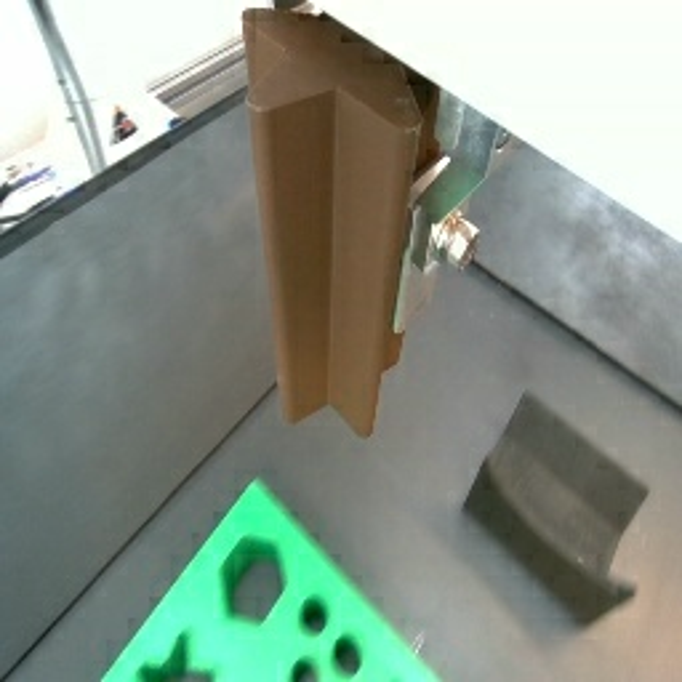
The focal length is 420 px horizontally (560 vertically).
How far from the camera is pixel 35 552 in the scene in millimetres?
339

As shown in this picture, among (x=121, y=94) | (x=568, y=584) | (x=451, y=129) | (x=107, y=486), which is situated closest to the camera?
(x=451, y=129)

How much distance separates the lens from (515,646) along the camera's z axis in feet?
1.115

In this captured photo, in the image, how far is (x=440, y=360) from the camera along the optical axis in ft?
1.567

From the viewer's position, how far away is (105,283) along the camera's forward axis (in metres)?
0.367

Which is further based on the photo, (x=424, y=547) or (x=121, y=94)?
(x=121, y=94)

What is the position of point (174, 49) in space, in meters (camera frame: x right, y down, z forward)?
(-0.321, -0.448, 0.837)

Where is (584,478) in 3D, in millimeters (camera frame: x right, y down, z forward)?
(237, 95, 389)

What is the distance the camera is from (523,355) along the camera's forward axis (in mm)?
481

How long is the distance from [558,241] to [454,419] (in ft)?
0.706

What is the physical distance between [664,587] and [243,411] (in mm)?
404

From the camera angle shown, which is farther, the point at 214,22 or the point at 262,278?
the point at 214,22

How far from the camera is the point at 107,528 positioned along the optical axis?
0.369m

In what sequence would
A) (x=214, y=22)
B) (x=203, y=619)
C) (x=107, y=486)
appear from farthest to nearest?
1. (x=214, y=22)
2. (x=107, y=486)
3. (x=203, y=619)

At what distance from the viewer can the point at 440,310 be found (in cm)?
51.5

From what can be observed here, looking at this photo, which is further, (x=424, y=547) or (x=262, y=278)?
(x=262, y=278)

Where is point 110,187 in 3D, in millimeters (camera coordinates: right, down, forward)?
(-199, -105, 371)

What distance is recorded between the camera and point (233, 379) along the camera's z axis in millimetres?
431

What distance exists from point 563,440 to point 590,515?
0.179 ft

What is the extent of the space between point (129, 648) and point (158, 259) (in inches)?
9.60

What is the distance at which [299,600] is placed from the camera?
31.1cm

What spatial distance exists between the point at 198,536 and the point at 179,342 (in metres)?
0.138

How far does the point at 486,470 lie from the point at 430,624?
0.108 meters
